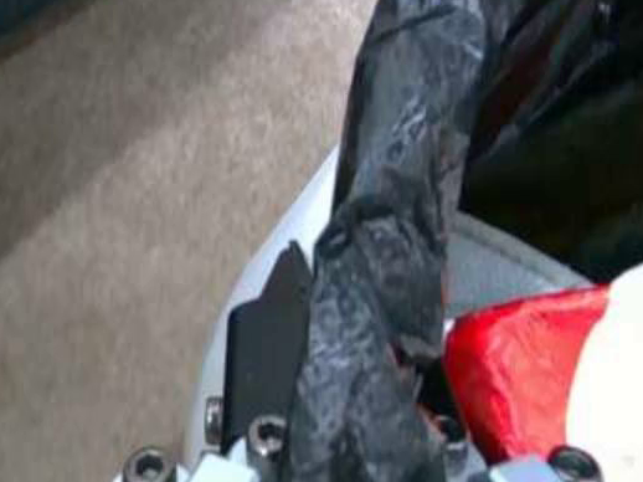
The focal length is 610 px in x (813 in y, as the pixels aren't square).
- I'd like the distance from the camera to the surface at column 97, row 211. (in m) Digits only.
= 0.503
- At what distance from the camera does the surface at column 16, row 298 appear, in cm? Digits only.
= 44.4
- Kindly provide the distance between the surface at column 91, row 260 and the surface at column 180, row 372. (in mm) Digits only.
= 102
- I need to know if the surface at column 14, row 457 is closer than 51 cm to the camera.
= Yes
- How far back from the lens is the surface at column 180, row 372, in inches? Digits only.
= 18.4
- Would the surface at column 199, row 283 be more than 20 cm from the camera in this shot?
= Yes
